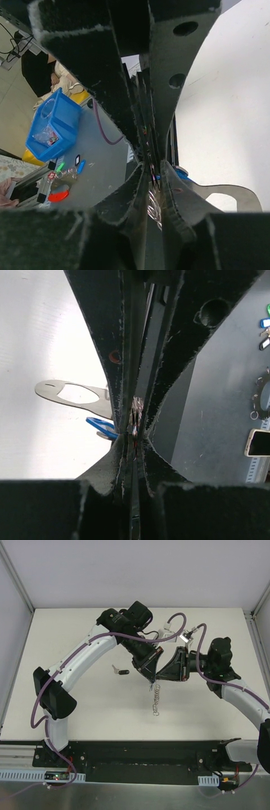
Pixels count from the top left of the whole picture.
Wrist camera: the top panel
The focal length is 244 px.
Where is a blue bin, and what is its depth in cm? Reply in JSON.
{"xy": [49, 126], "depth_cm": 80.4}
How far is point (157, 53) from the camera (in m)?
0.087
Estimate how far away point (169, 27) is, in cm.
7.4
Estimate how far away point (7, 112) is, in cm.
259.0
